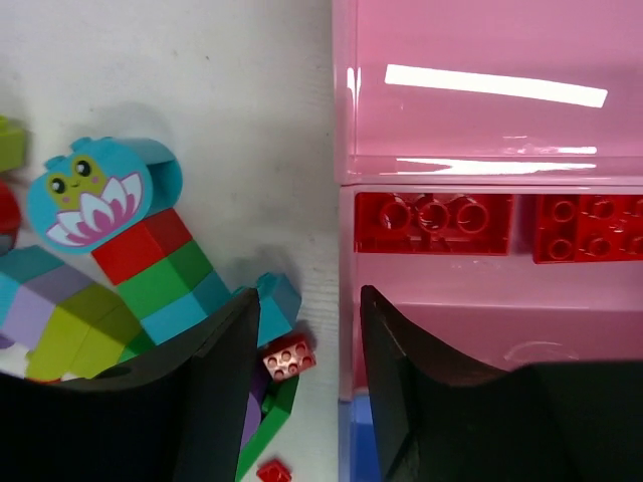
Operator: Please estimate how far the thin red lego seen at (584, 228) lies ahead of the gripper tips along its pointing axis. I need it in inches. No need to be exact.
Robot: 1 in
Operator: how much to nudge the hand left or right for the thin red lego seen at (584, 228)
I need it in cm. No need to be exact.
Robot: Right: 11 cm
